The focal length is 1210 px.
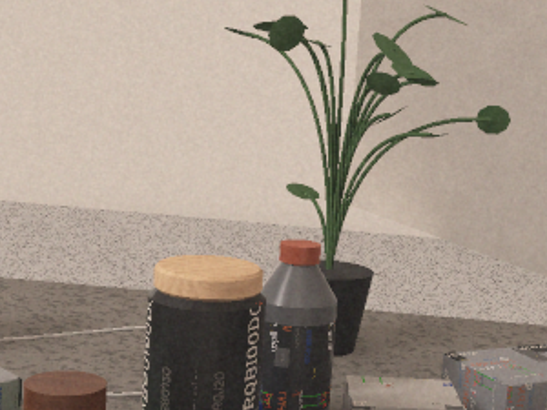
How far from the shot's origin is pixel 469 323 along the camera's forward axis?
1222 millimetres

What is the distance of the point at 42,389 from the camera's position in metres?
0.67

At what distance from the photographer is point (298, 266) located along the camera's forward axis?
876 mm

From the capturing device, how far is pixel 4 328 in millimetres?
1107
